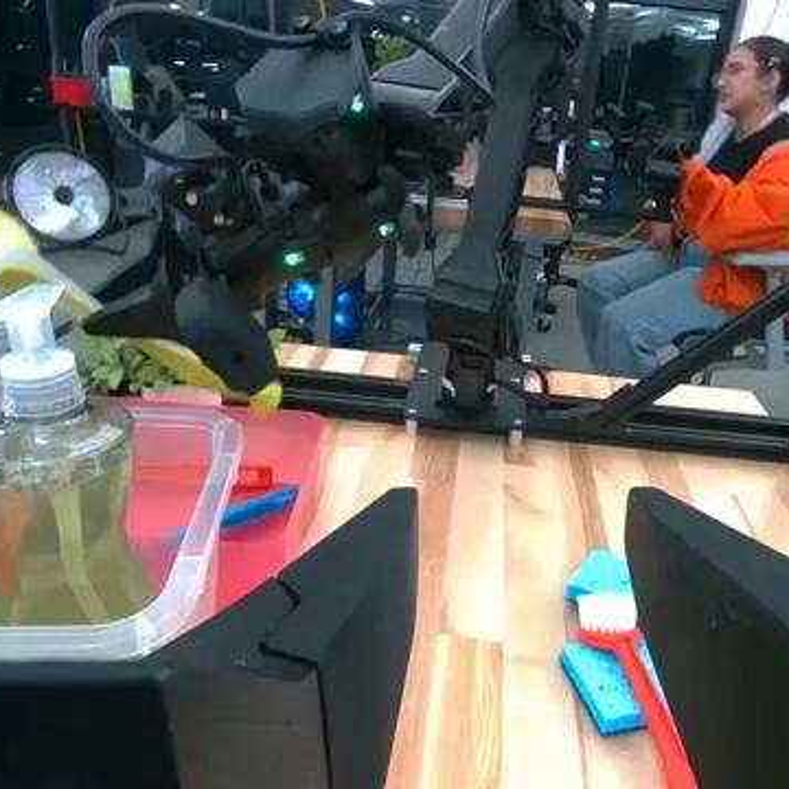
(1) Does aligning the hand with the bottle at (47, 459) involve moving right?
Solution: No
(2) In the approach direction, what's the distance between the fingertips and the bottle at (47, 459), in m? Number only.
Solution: 0.13
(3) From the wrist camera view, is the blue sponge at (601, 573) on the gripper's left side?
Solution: No
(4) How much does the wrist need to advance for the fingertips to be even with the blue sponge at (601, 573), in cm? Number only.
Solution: 31
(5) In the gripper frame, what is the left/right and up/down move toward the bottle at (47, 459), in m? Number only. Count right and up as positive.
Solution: -0.16, -0.05
